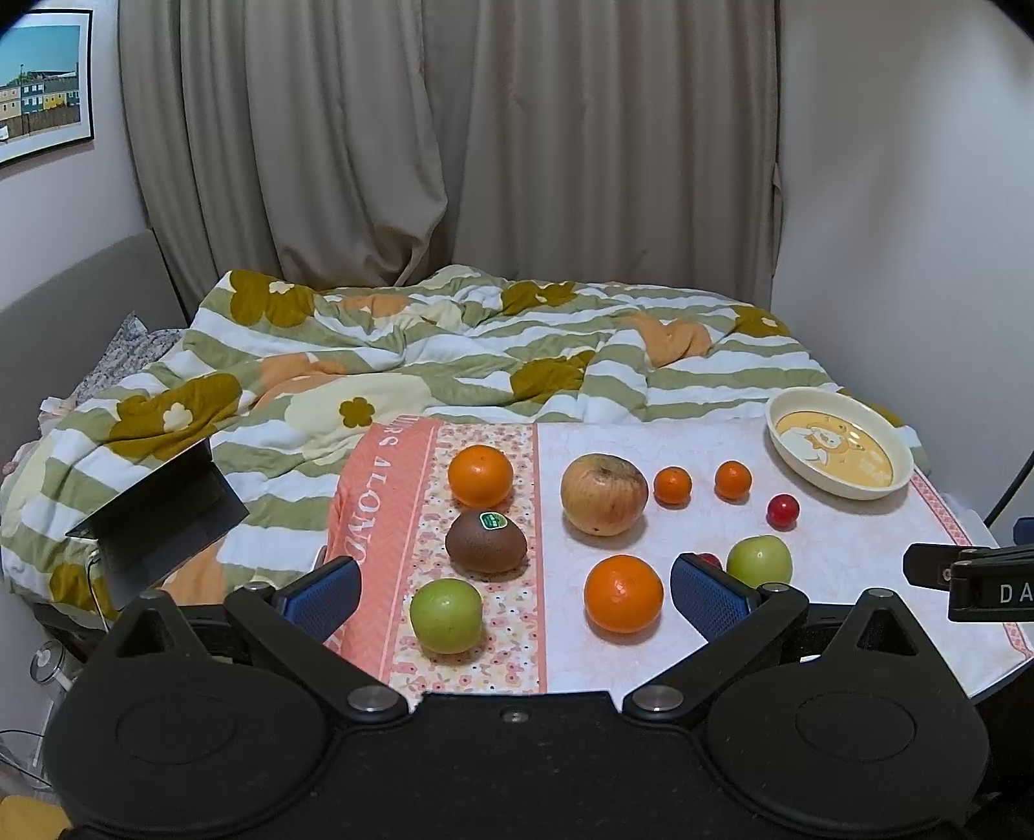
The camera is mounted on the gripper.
- Would a person carrying the green apple at pixel x=443, y=608 over to the orange at pixel x=622, y=587 have to move it toward the right or the left side of the photo?
= right
- If the kiwi at pixel x=483, y=541 had to go to where the cream bowl at pixel x=845, y=409 is, what would the move be in the camera's left/right, up/down and forward/back directions? [centimeters] A rough figure will do. Use signs: + is right and down and forward.
= 45, -12, 16
- Regarding the picture, is the green apple at pixel x=443, y=608 down or up from the cream bowl at pixel x=845, y=409?
= down
- To get the green apple at pixel x=443, y=608 over to the cream bowl at pixel x=845, y=409, would it have to move closer to the camera or farther from the camera?
= farther
- Looking at the orange at pixel x=622, y=587, would the cream bowl at pixel x=845, y=409 have to come closer to the camera or go farther from it to end up there?
= closer
- To get the orange at pixel x=622, y=587 to the cream bowl at pixel x=845, y=409, which way does it have to go in the frame: down or up?
= up
- Is the width of the kiwi at pixel x=483, y=541 shorter than 4 cm? (yes/no)
= no
